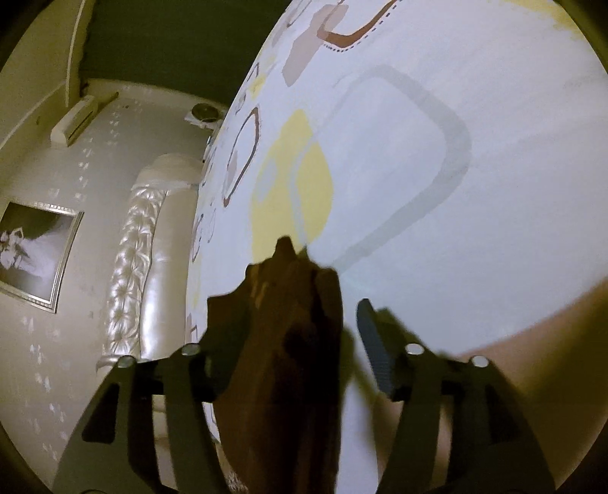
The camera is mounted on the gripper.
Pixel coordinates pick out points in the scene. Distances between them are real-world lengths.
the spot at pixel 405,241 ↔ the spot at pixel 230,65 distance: 293.8 cm
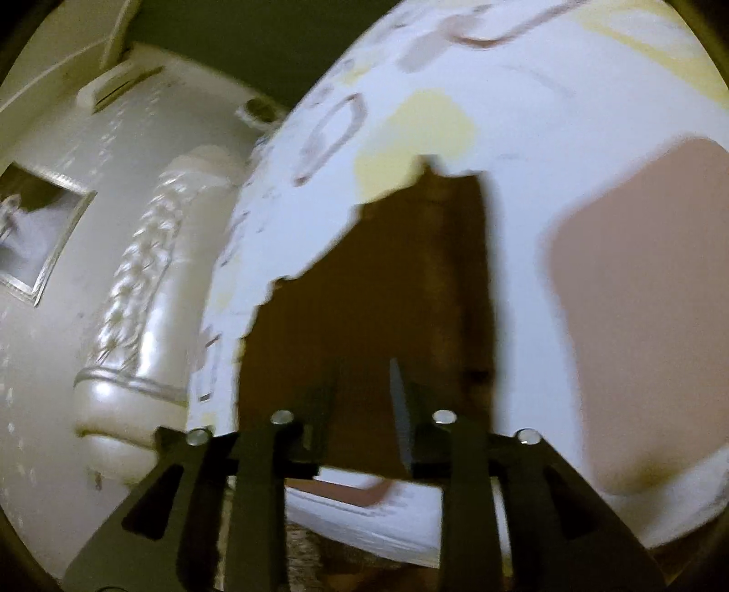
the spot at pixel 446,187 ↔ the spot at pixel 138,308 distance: 133.4 cm
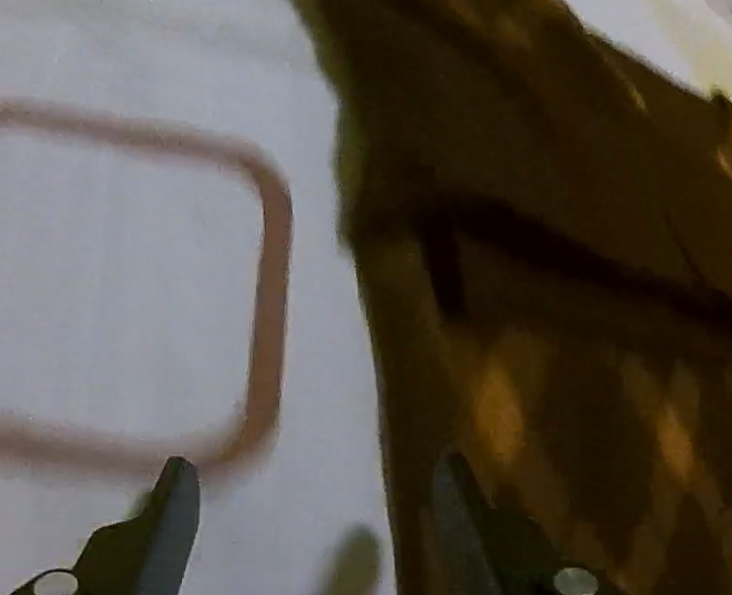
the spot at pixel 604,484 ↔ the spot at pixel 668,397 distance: 5.2 cm
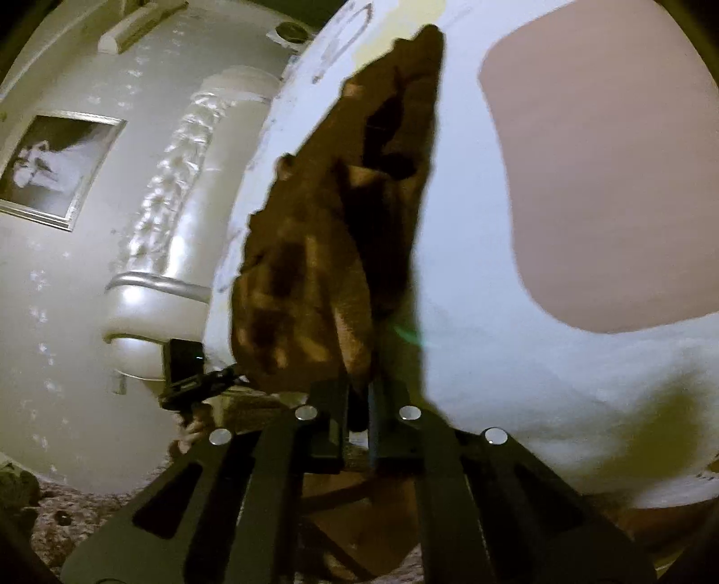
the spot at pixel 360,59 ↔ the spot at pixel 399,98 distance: 27.5 cm
